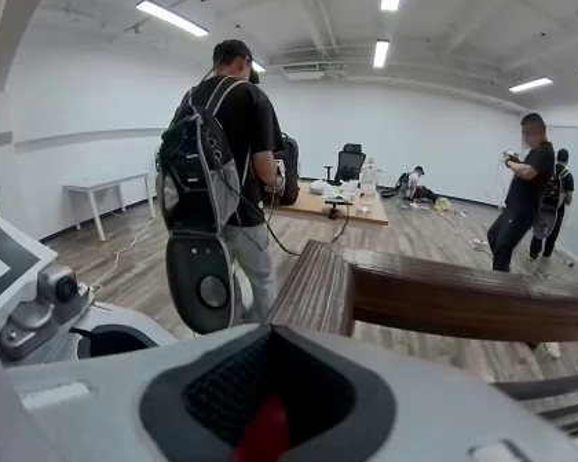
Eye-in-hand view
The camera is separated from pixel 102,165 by 2.48 meters.
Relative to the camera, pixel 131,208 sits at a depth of 3.11 meters.
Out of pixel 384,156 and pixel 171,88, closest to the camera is pixel 171,88.
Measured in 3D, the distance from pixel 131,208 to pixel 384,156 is 5.40 meters.
